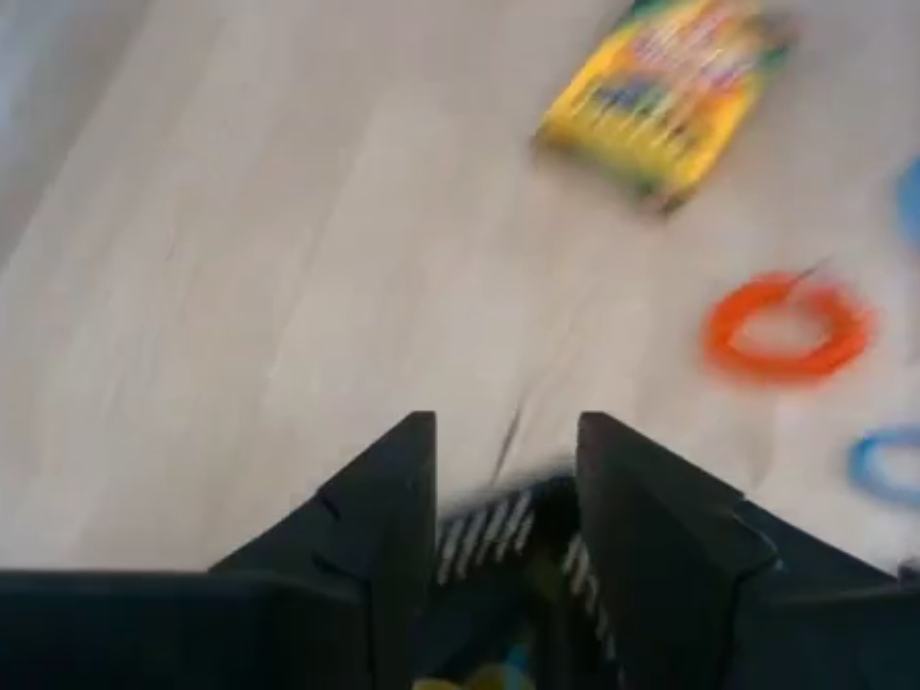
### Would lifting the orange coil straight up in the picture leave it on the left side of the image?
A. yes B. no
B. no

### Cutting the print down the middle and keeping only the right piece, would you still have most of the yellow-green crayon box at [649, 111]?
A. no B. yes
B. yes

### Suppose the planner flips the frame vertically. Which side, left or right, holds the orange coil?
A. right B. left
A. right

